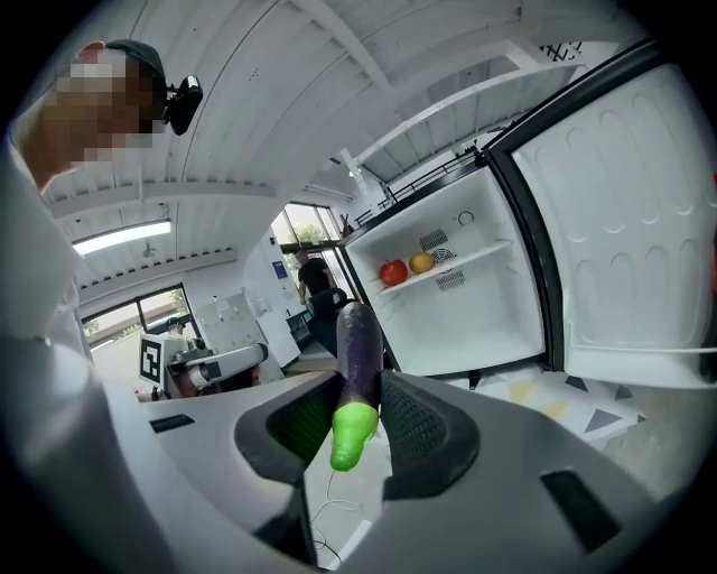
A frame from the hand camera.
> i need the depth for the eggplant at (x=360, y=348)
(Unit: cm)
11.3 centimetres
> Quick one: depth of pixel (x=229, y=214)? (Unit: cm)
205.4 centimetres
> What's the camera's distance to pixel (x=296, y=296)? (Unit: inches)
155.0 inches
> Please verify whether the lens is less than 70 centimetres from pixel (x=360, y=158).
No
